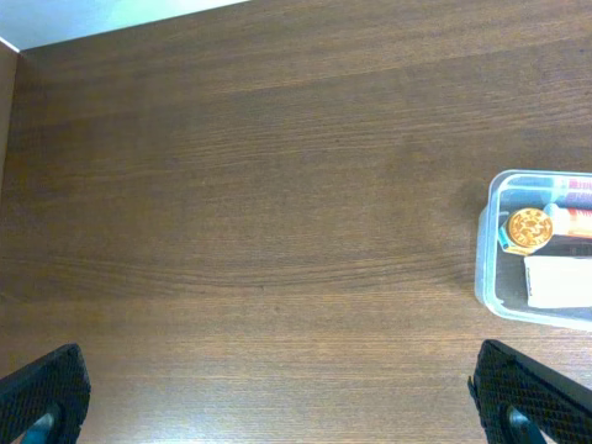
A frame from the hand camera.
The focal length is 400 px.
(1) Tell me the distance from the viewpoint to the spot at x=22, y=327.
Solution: 56 cm
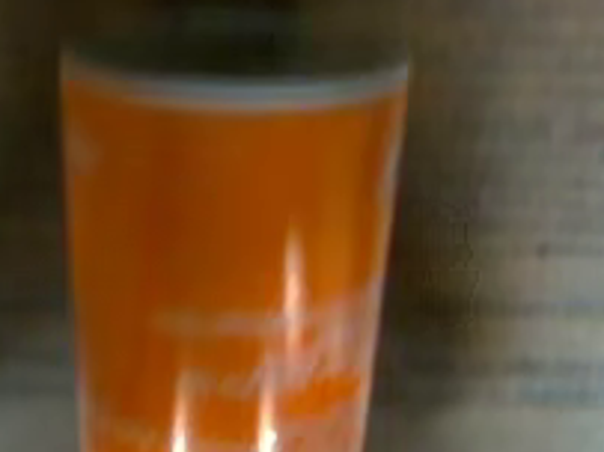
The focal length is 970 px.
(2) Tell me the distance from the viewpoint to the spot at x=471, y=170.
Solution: 10 cm
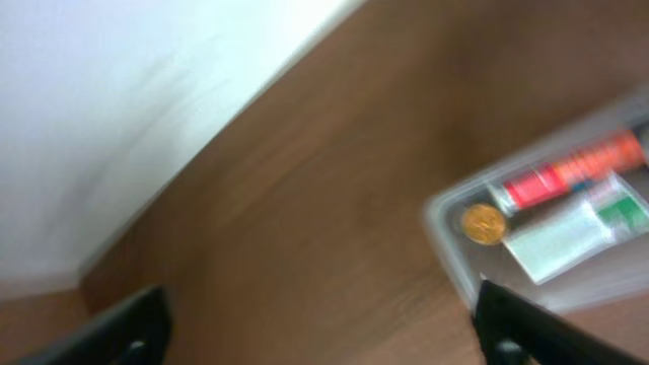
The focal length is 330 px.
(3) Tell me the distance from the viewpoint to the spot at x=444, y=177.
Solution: 43 cm
